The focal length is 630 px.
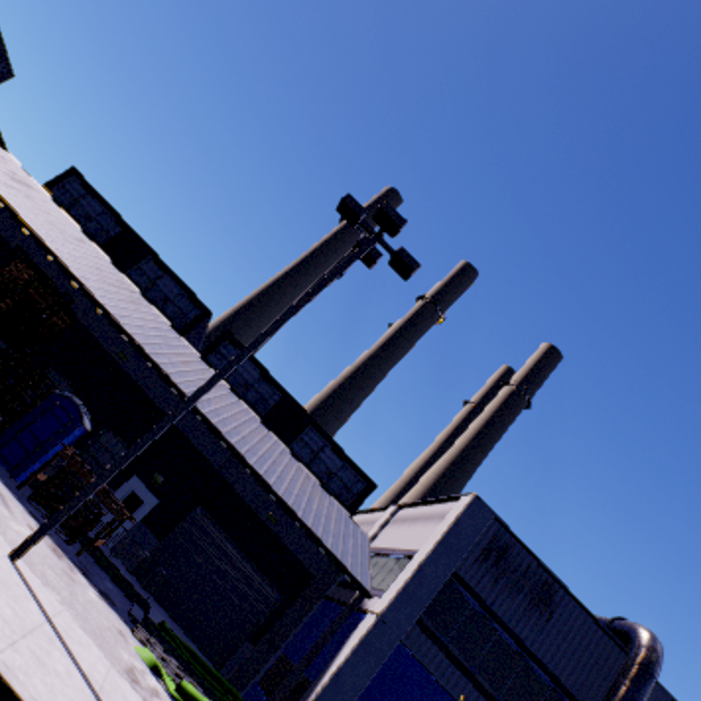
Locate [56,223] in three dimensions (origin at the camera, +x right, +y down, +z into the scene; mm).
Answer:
(-12202, -5292, 25357)

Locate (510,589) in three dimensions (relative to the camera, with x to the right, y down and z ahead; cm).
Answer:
(522, 774, 2165)

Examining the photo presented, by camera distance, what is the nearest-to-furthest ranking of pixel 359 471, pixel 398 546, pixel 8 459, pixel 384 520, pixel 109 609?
pixel 109 609, pixel 8 459, pixel 398 546, pixel 384 520, pixel 359 471

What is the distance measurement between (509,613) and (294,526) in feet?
31.9

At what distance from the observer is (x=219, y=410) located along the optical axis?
23804 millimetres

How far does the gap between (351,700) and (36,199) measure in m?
22.0

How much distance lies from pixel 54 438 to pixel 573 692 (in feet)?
60.9

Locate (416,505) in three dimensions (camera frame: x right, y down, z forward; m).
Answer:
(2.71, 6.37, 27.27)

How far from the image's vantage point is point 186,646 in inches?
776

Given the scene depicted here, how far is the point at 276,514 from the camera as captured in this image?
27425 mm

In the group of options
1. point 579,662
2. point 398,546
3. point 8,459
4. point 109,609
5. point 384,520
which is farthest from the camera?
point 384,520

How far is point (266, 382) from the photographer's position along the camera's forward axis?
32049 millimetres

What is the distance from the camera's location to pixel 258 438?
83.8 feet

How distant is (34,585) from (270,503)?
54.4ft

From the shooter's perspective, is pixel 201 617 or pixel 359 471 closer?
pixel 201 617

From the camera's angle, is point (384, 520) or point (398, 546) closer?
point (398, 546)

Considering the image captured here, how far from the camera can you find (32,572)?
41.7ft

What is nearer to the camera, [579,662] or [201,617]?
[579,662]

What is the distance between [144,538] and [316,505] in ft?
23.5

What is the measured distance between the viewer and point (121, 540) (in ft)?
84.0

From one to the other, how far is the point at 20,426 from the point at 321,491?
40.2 feet

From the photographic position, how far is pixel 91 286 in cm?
2243

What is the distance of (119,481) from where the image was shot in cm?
2611
